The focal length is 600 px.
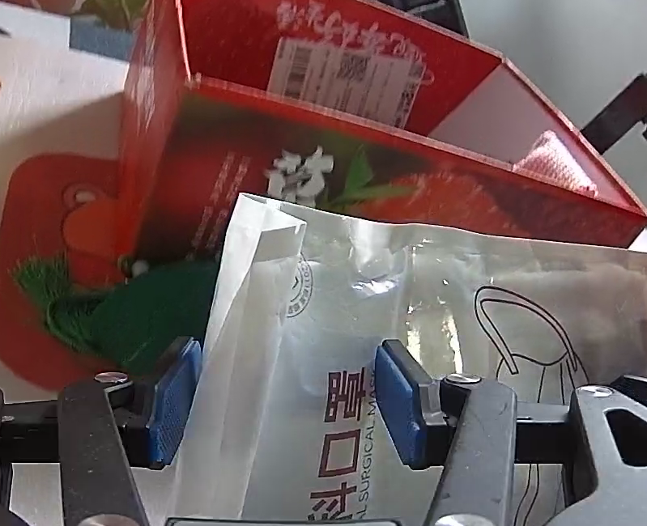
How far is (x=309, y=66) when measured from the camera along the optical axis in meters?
0.46

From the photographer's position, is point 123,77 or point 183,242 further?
point 123,77

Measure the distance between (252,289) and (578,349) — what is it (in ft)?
0.41

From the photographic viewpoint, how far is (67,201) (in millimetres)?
329

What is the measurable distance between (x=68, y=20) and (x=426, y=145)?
16.59 inches

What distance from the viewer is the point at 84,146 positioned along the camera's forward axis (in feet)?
1.22

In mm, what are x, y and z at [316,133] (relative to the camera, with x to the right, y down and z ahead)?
(-3, -54, 248)

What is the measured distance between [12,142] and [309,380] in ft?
0.96

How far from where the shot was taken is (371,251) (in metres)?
0.17

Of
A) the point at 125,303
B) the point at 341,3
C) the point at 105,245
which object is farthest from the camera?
the point at 341,3

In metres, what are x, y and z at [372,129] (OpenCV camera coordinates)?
(0.021, -0.056, 0.253)

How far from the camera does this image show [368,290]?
0.16 metres

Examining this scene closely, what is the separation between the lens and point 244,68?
450 mm

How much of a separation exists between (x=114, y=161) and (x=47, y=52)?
153 millimetres

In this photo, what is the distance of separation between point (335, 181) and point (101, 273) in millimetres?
134

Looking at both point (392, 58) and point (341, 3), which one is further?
point (392, 58)

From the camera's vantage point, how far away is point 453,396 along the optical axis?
110 mm

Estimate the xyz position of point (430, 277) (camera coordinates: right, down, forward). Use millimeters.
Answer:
(31, 4, 177)

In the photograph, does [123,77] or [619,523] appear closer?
[619,523]

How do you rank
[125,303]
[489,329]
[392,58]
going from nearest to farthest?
[489,329] → [125,303] → [392,58]

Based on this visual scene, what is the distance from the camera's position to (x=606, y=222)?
0.34 m

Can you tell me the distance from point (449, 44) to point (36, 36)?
358 millimetres

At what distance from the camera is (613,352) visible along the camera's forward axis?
0.22 m
